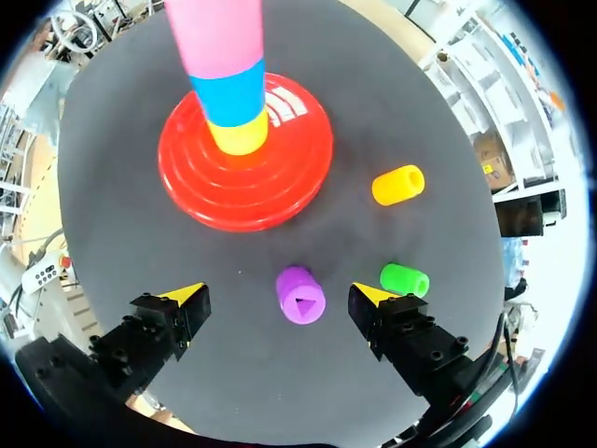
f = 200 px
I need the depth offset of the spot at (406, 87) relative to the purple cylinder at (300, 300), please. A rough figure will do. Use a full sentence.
From the viewpoint, the spot at (406, 87) is farther than the purple cylinder at (300, 300) by approximately 80 mm.
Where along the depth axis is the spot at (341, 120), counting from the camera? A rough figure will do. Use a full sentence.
As far as I can tell, the spot at (341, 120) is 195 mm from the camera.
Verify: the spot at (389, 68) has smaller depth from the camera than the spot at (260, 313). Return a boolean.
false
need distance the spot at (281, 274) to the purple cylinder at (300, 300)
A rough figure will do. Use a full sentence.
The direct distance between the spot at (281, 274) and the purple cylinder at (300, 300) works out to 44 mm.
